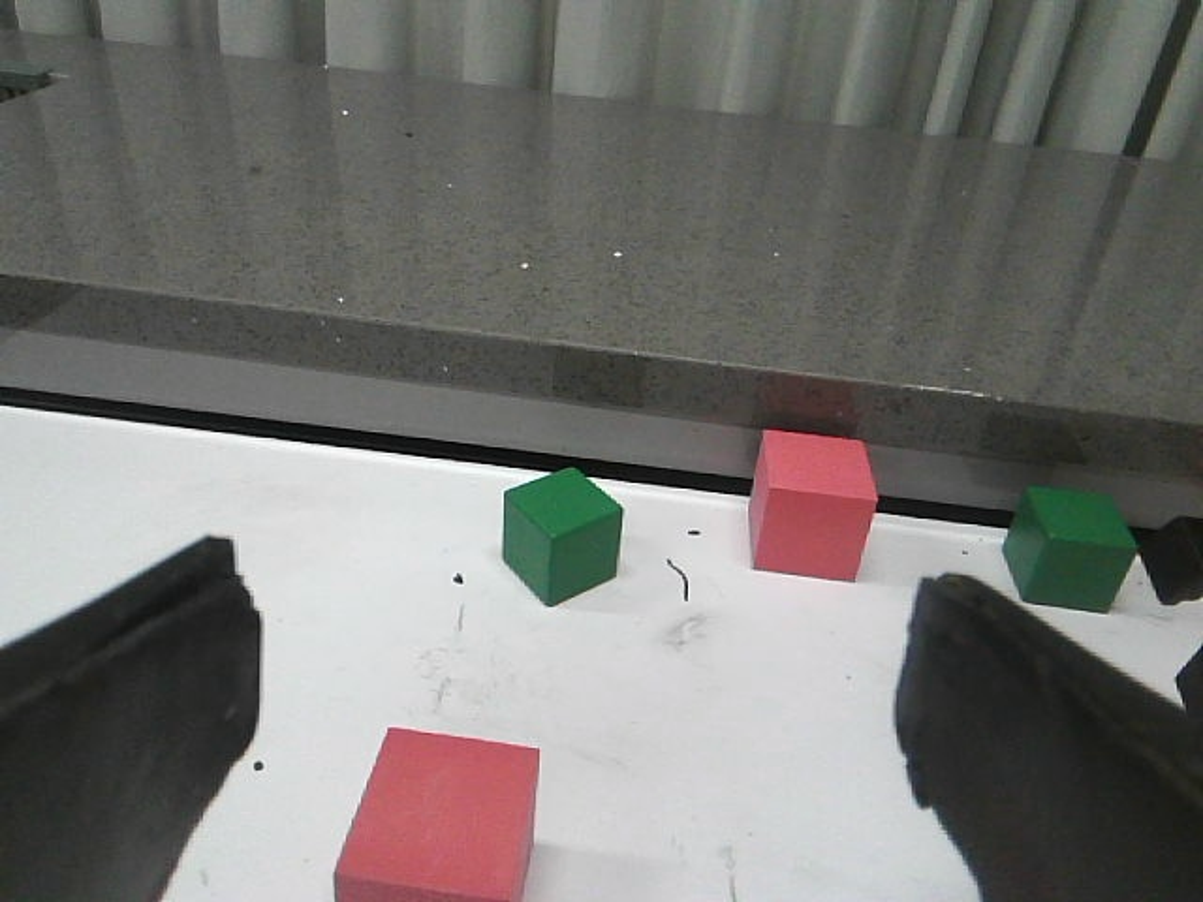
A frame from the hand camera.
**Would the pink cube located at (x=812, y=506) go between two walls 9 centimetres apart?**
yep

